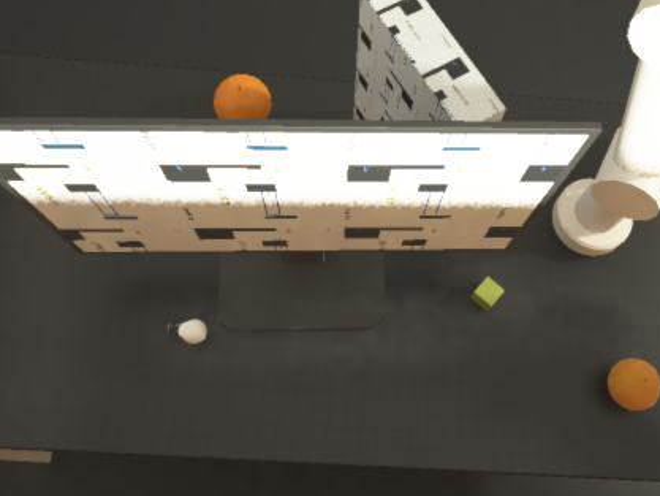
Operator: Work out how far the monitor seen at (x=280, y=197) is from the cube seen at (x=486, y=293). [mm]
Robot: Going straight from the monitor seen at (x=280, y=197) to the cube seen at (x=486, y=293) covers 352 millimeters.
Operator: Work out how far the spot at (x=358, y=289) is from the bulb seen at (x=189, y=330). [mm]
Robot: Going straight from the spot at (x=358, y=289) to the bulb seen at (x=189, y=330) covers 223 millimeters.
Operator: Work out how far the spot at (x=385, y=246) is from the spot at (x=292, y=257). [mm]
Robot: Going straight from the spot at (x=385, y=246) to the spot at (x=292, y=257) covers 140 millimeters.
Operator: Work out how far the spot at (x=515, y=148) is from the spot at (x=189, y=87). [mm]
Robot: Going straight from the spot at (x=515, y=148) to the spot at (x=189, y=87) covers 606 millimeters.
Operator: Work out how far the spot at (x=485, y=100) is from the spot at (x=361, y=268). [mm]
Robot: Going straight from the spot at (x=485, y=100) to the spot at (x=361, y=268) covers 331 millimeters.
